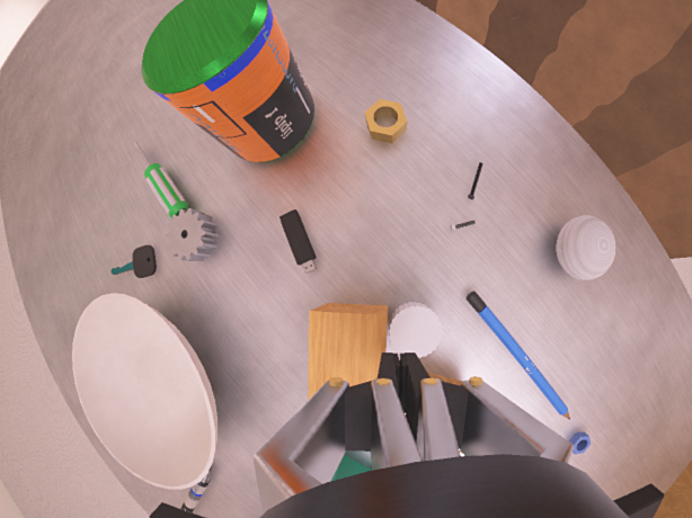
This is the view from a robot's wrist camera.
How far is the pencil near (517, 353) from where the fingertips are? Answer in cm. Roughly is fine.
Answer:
Approximately 10 centimetres
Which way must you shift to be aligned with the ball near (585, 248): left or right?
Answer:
Right
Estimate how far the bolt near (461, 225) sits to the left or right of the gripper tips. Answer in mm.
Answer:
45 millimetres to the right
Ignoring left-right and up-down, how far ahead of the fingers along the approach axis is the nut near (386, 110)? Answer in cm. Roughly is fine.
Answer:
Approximately 7 centimetres
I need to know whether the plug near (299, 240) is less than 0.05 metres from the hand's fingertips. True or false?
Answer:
False
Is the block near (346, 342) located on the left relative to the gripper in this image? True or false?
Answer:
True
